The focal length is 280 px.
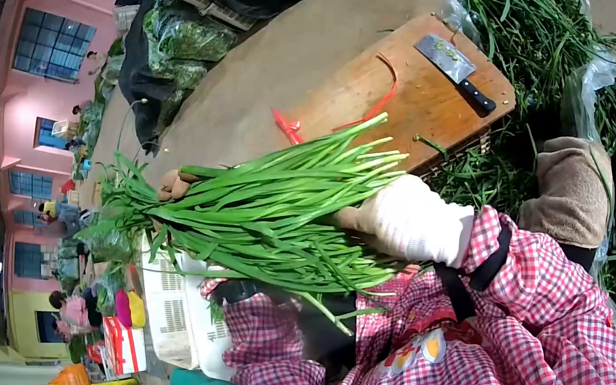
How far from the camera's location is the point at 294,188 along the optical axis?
0.305m

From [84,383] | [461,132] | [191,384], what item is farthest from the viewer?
[84,383]

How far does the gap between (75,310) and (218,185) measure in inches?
110.42

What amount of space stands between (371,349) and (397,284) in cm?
14.8

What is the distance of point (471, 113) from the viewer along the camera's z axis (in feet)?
1.646

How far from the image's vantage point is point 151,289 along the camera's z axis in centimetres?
113.4

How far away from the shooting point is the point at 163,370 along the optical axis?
169.8 centimetres

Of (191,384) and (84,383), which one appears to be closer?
(191,384)

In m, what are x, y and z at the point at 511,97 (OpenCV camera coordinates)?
(0.438, -0.212, 0.455)

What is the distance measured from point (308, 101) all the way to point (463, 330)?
0.700 meters

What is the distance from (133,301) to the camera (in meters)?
1.850

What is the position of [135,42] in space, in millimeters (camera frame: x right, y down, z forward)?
(-1267, -1142, 1548)

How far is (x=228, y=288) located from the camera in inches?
12.68

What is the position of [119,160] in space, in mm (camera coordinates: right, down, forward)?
(-280, -52, 342)

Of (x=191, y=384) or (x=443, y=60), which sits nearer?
(x=443, y=60)

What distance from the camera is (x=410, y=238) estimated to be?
0.819 ft

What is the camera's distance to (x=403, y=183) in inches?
11.06

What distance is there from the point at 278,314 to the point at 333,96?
0.590m

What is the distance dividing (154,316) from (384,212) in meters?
1.322

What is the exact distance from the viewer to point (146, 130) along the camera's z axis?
198.3 centimetres

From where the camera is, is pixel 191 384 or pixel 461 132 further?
pixel 191 384

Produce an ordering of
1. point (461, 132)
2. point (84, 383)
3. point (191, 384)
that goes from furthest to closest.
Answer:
point (84, 383) > point (191, 384) > point (461, 132)

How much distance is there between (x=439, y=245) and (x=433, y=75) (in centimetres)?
49.2
